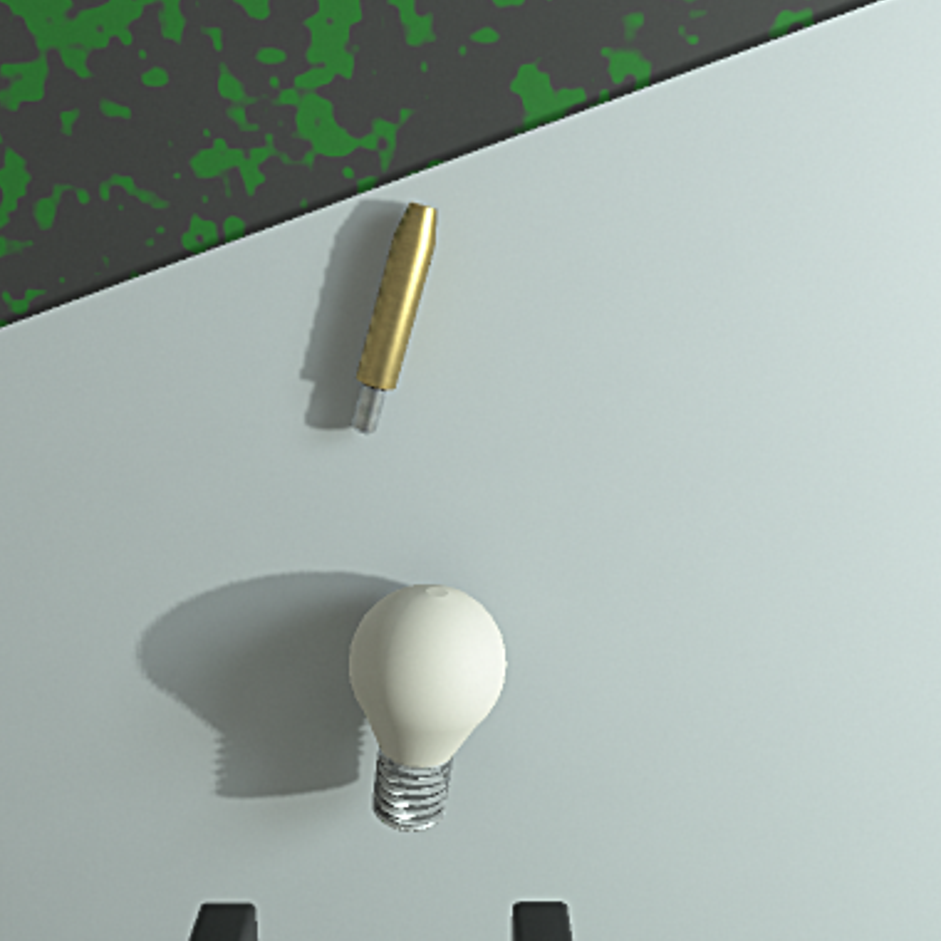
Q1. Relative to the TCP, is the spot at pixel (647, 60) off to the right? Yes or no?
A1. yes

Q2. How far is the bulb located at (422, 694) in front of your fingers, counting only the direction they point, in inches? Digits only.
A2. 2.3

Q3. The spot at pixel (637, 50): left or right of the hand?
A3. right

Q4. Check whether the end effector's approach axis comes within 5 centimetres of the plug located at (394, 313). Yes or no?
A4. no

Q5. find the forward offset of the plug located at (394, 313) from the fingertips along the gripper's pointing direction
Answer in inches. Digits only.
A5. 3.3

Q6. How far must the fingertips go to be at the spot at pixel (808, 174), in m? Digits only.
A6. 0.159

